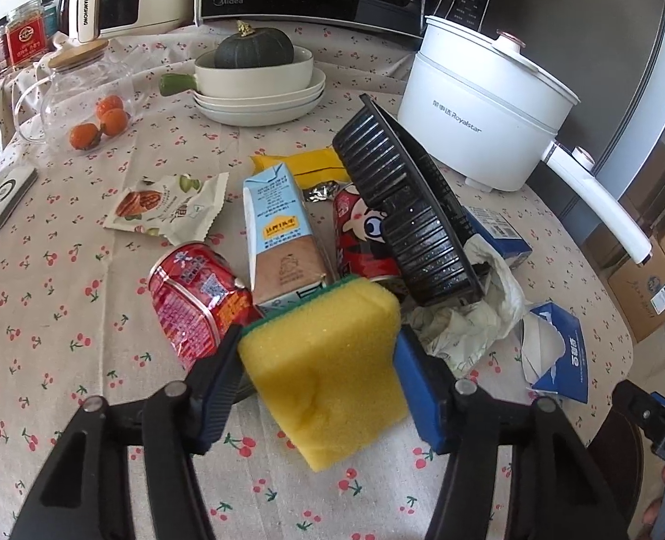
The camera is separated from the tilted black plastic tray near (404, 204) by 5.0 in.
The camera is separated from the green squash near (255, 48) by 10.1 in.
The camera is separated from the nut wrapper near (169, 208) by 8.7 in.
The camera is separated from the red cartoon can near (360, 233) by 6.8 in.
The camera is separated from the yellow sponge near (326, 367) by 4.2 in.
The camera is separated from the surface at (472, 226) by 8.6 in.
